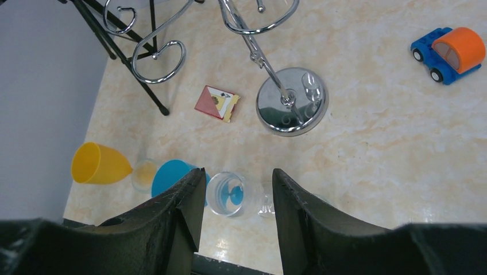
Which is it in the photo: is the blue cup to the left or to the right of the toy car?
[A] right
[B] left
B
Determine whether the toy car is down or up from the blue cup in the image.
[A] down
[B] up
B
